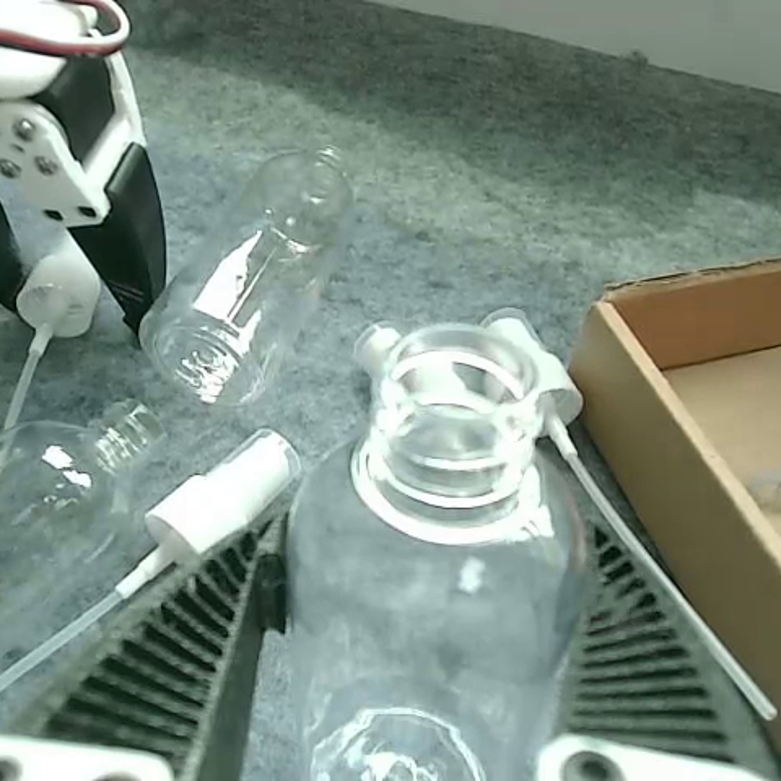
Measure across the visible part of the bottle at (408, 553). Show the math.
Physical size ≈ 4.6 cm
Endpoints: (287, 553), (588, 553)
Apparent size = 588 - 287 = 301 px
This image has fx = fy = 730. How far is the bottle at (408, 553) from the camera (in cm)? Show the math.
Distance = focal length · physical size / apparent size = 730 · 4.6 / 301 = 11.2 cm
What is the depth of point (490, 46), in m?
0.39
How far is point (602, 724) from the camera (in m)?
0.08
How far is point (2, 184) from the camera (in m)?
0.29
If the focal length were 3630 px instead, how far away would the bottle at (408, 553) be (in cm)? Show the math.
Distance = focal length · physical size / apparent size = 3630 · 4.6 / 301 = 55.5 cm
